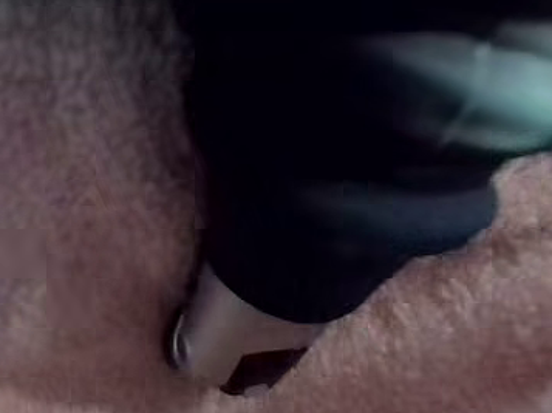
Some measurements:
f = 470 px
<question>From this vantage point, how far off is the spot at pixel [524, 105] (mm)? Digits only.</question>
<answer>73</answer>
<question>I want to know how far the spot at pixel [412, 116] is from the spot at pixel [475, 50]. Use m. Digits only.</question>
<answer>0.011</answer>
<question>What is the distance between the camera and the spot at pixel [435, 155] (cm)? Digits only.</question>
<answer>7.5</answer>
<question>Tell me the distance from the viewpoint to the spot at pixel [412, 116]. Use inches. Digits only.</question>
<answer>2.8</answer>
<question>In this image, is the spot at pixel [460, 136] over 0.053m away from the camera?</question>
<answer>Yep.</answer>
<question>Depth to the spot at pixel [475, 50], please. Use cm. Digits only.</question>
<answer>6.6</answer>
